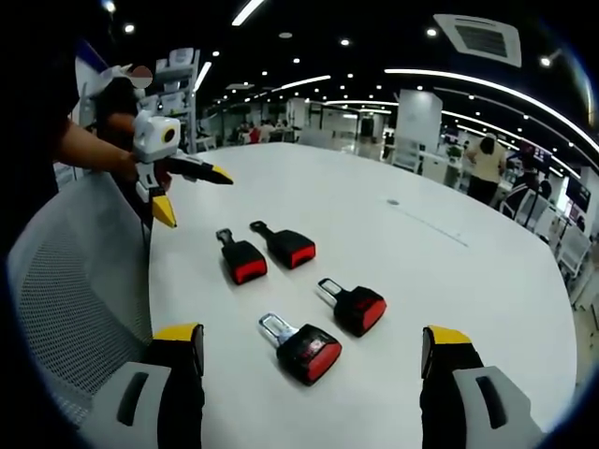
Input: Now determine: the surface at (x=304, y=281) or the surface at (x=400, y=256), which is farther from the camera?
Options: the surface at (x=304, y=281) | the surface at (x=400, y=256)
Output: the surface at (x=400, y=256)
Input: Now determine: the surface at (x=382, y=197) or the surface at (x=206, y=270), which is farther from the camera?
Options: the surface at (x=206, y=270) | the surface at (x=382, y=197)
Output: the surface at (x=382, y=197)
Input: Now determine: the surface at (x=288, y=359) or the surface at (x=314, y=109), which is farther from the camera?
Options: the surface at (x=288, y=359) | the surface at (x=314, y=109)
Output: the surface at (x=314, y=109)
